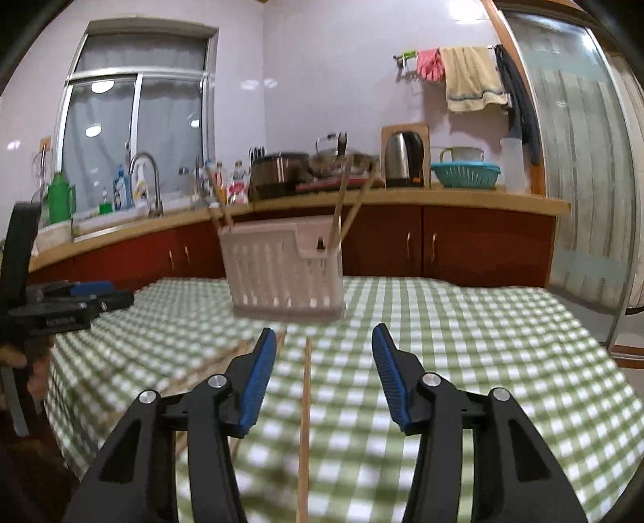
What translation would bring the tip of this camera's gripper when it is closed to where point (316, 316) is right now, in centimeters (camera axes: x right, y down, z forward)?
(-1.2, 2.9, 22.9)

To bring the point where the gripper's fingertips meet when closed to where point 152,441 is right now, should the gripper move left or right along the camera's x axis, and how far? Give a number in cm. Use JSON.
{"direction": "left", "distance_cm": 5.0}

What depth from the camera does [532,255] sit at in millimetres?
448

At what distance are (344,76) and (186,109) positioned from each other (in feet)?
3.71

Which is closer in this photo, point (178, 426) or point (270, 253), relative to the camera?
point (178, 426)

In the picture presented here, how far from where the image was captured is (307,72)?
127.2 centimetres

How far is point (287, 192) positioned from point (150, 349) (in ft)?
3.21

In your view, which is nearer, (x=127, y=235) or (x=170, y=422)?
(x=170, y=422)

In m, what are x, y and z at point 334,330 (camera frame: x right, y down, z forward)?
(0.015, 0.082, 0.339)

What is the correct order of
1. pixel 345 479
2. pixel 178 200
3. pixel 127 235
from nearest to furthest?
1. pixel 345 479
2. pixel 127 235
3. pixel 178 200

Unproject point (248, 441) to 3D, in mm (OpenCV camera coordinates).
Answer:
(-62, 141, 163)

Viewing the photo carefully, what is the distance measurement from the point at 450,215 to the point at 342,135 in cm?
43.9

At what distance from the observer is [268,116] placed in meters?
1.60

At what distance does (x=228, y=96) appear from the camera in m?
1.34

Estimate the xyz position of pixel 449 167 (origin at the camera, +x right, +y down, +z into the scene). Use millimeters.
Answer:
(455, -379, 753)

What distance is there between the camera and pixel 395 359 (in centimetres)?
9.1

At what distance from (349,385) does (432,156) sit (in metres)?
1.16

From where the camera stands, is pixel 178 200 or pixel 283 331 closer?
pixel 283 331

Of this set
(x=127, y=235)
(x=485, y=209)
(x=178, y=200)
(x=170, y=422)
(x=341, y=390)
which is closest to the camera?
(x=170, y=422)

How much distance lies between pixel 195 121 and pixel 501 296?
77.97 inches

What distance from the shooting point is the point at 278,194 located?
1125mm

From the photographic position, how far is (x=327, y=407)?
0.20m

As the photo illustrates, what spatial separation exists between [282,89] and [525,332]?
1.95 m

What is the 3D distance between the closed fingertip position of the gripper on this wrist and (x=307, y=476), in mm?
109

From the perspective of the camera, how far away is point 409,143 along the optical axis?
2.469ft

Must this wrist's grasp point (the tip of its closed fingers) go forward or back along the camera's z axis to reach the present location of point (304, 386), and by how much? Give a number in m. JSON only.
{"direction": "forward", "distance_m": 0.102}

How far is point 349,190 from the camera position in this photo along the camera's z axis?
908 millimetres
